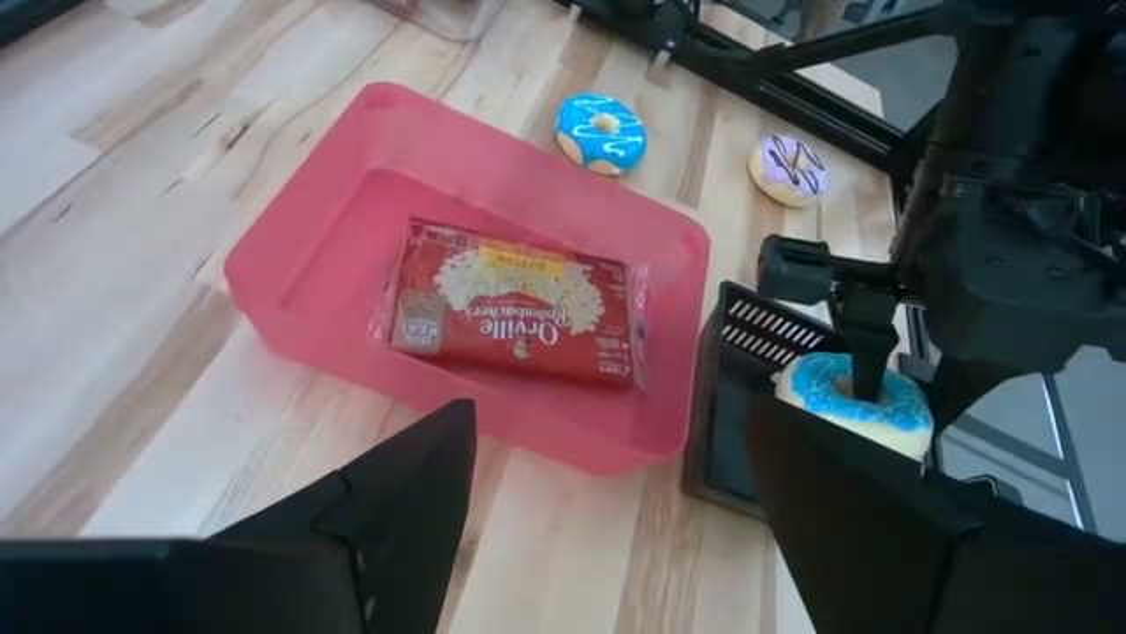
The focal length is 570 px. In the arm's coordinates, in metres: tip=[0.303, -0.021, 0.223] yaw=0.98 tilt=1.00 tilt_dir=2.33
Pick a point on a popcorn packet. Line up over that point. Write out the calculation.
Popcorn packet: at (511, 317)
Where the gripper would land: (441, 610)
Offset right in the image ≈ 0.021 m
Offset up in the image ≈ 0.170 m
Image right, in the arm's axes = (cos(yaw), sin(yaw)) = (cos(0.98), sin(0.98)) = (0.557, 0.830)
Image up, in the arm's axes = (-sin(yaw), cos(yaw)) = (-0.830, 0.557)
Move = offset right × image right + offset up × image up = 0.021 × (0.557, 0.830) + 0.170 × (-0.830, 0.557) = (-0.129, 0.112) m
Goal = tip + move = (0.303, -0.021) + (-0.129, 0.112) = (0.174, 0.091) m
Length of the move = √((-0.129)² + 0.112²) = 0.171 m
Lined up before moving (within 0.02 m)? 0.171 ≥ 0.02, so no
